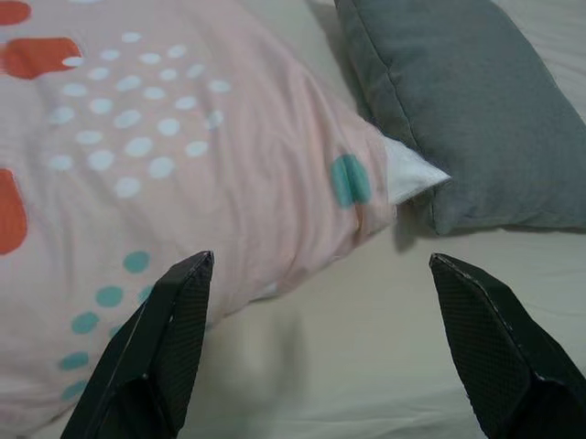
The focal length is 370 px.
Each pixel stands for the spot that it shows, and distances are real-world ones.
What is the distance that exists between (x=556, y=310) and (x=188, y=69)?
407mm

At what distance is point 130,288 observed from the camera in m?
0.22

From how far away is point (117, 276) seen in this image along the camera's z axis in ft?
0.70

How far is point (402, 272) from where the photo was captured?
35.7 centimetres

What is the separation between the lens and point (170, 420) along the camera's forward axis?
0.245 ft

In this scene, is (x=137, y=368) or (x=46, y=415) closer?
(x=137, y=368)

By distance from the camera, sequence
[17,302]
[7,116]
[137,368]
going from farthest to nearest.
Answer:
[7,116]
[17,302]
[137,368]

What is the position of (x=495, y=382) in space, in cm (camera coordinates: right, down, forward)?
(4.2, 3.5, 7.8)

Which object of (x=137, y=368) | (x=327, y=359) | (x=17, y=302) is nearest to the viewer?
(x=137, y=368)

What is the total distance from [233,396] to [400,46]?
349 mm

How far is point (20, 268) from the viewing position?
19.6 cm

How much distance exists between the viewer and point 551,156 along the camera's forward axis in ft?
1.08

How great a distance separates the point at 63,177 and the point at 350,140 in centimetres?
17.7

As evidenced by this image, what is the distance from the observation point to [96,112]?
0.759ft

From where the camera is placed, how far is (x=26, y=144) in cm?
21.6

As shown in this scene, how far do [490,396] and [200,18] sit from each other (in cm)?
31.1

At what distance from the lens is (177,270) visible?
94 millimetres

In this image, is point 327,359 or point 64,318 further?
point 327,359

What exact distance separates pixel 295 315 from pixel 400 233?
0.14 m

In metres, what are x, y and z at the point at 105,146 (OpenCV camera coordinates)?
(-0.114, -0.042, 0.223)

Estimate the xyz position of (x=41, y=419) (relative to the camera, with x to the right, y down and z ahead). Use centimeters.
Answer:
(-14.7, 11.9, 21.6)

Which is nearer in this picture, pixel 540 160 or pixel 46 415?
pixel 46 415

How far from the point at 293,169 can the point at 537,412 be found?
192mm
